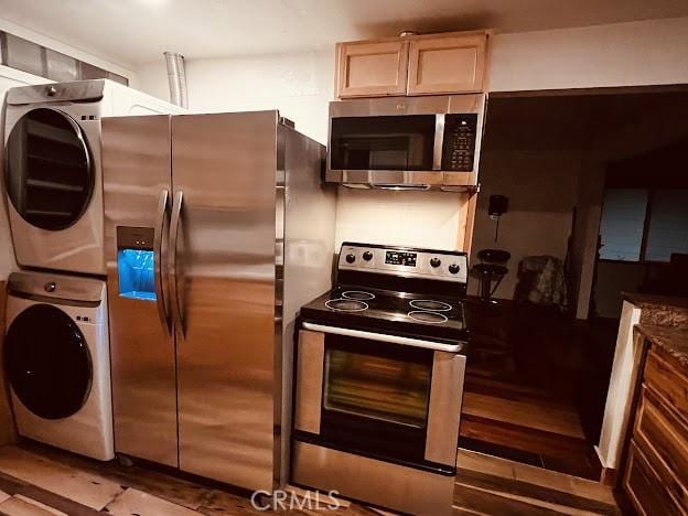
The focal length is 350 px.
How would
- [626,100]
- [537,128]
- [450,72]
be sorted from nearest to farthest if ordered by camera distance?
[450,72] < [626,100] < [537,128]

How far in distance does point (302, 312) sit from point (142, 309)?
2.55ft

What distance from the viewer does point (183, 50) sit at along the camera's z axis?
2435 mm

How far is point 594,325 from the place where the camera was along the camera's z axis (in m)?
4.91

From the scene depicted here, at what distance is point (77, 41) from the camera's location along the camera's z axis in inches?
91.7

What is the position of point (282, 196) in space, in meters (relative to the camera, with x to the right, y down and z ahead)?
(-0.26, -0.26, 1.52)

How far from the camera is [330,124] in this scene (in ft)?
6.23

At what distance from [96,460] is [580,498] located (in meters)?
2.60

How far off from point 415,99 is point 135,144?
1.35 metres

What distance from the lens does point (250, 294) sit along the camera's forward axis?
1.56 metres

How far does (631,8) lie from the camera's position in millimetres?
1683

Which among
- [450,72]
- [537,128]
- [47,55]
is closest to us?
[450,72]

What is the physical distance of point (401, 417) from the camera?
5.48 feet

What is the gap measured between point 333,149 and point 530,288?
5.09 m

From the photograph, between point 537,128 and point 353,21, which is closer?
point 353,21

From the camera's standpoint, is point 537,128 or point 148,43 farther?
point 537,128

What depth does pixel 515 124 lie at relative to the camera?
4.39 meters

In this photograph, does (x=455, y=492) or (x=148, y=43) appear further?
(x=148, y=43)

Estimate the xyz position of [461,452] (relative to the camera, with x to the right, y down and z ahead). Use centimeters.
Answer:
(71, 118, 215)

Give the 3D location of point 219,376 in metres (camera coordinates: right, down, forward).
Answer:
(-0.58, 0.56, 1.66)

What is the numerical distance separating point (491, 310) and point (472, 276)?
0.92 meters

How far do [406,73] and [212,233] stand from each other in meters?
1.27

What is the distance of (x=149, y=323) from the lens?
1729 millimetres
